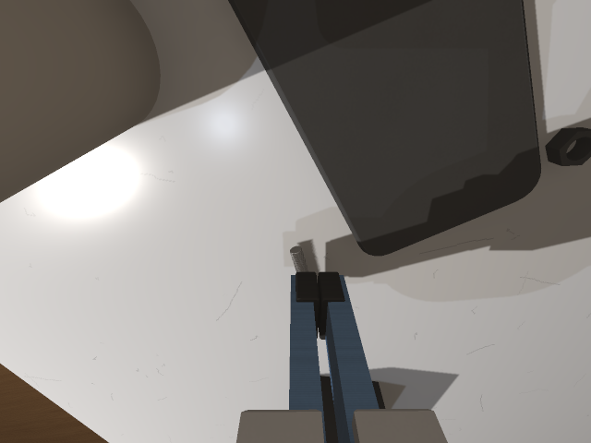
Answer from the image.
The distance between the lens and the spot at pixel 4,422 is 1767 mm.
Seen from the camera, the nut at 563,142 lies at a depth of 98 mm.
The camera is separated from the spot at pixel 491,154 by 98 mm.
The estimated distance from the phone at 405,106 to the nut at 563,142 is 63 mm.
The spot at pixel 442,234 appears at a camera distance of 125 mm.
